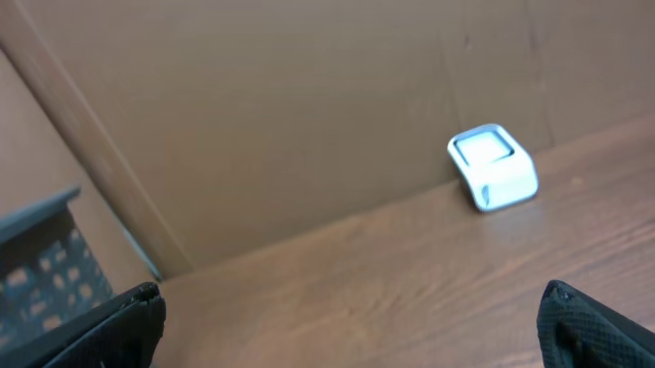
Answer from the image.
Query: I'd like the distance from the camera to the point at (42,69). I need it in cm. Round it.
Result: 64 centimeters
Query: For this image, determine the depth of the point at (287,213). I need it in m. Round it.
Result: 0.71 meters
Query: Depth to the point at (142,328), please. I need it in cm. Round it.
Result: 9 centimeters
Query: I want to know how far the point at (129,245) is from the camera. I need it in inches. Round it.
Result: 31 inches
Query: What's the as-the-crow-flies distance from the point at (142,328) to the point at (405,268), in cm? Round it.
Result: 41 centimeters
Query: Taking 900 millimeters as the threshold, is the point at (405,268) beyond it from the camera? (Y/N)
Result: N
